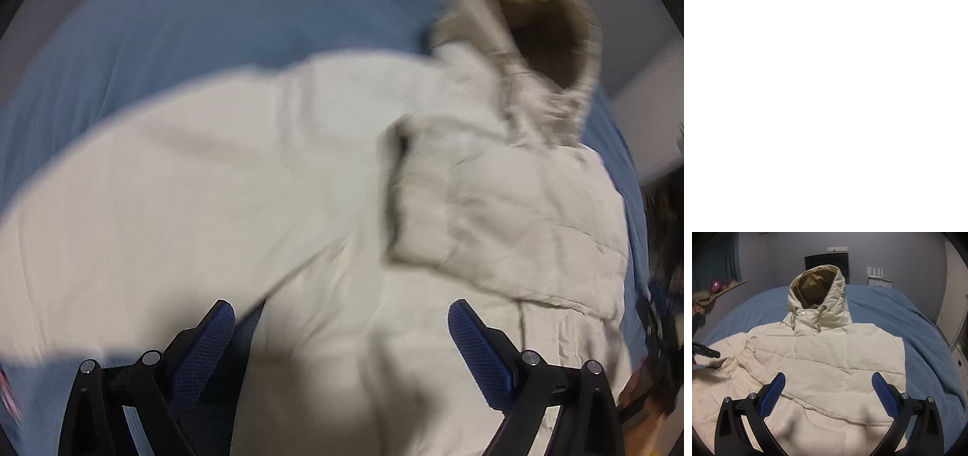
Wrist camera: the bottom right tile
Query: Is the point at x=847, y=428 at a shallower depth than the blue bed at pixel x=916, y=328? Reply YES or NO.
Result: YES.
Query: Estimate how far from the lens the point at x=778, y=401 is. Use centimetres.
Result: About 17.5 cm.
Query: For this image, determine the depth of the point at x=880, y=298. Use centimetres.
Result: About 50.4 cm.
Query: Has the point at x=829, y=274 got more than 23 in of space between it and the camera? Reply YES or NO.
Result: NO.
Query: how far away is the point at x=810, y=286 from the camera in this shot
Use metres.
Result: Roughly 0.400 m from the viewpoint.
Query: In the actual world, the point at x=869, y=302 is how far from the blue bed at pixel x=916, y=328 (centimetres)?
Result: Best guess: 26.7 cm.
